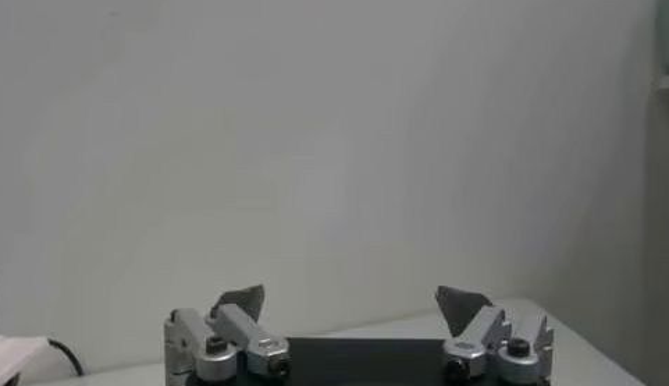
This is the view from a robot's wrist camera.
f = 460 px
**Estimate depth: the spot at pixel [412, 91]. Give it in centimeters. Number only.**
57.8

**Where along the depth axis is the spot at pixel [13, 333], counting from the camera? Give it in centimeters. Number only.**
59.6

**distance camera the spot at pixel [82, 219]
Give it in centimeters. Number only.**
58.3

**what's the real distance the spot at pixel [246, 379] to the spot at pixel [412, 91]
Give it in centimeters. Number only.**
49.3

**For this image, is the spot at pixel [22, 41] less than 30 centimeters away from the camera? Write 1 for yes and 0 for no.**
0

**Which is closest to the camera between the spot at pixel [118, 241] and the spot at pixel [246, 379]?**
spot at pixel [246, 379]

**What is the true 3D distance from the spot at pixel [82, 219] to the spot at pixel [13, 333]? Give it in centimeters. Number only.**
18.2

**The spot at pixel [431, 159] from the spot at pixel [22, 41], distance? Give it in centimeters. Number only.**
52.0

